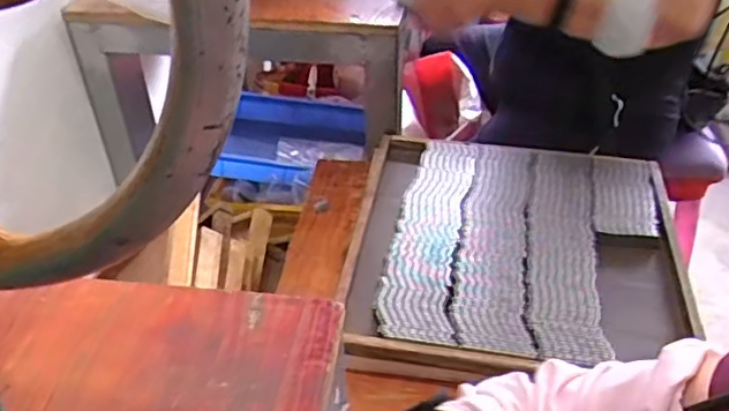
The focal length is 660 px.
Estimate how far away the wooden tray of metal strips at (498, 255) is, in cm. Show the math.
Edge pixels: (337, 296), (704, 333)
Physical size ~ 45.8 cm
Size in the image = sqrt((704 - 337)**2 + (333 - 296)**2) = 369 px
Distance = focal length * physical size / size in the image = 660 * 45.8 / 369 = 81.9 cm
